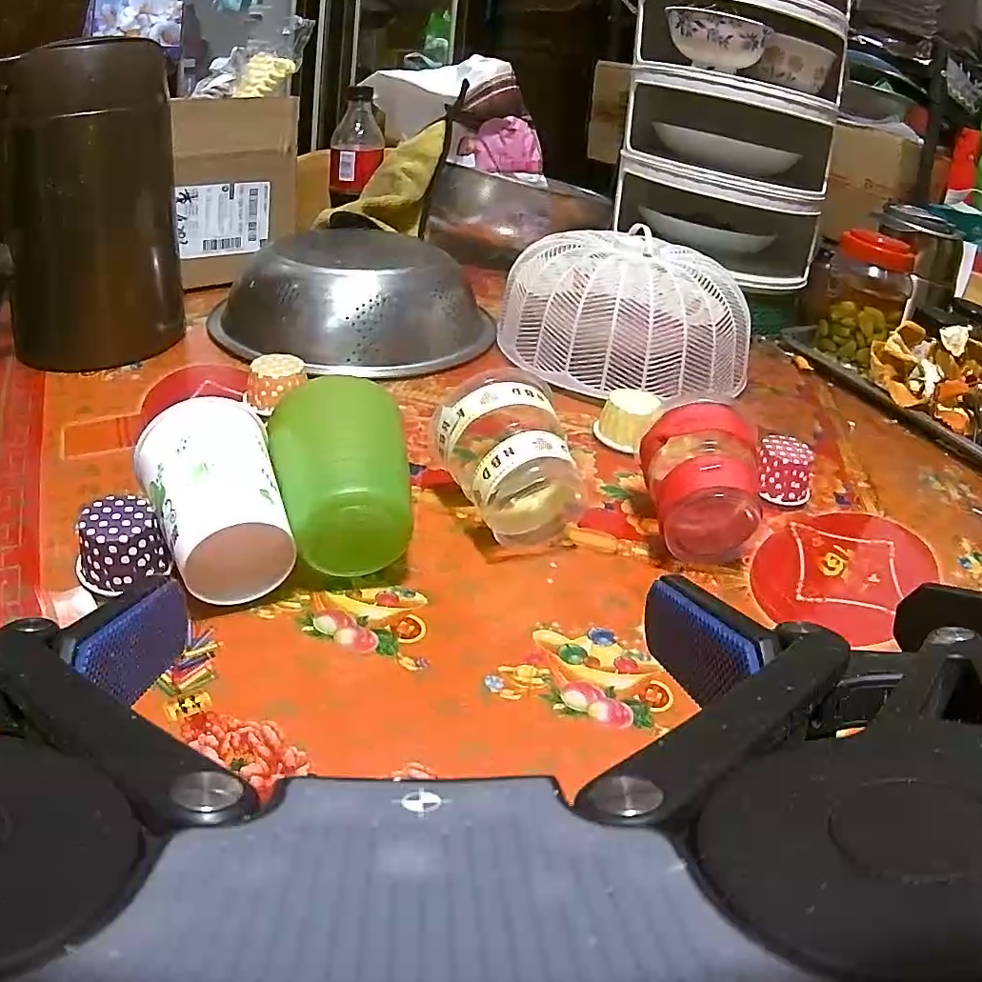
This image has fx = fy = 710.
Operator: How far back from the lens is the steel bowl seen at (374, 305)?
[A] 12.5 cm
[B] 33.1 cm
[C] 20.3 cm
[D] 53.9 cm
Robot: [D]
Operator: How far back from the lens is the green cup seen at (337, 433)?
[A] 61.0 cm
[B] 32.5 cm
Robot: [B]
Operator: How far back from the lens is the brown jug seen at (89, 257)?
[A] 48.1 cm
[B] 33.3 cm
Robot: [A]
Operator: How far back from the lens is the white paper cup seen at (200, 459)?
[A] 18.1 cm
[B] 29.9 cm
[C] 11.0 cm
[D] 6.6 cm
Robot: [B]
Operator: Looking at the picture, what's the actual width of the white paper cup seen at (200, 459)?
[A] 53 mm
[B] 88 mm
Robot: [A]
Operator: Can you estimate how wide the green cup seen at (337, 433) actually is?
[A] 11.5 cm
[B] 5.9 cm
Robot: [B]
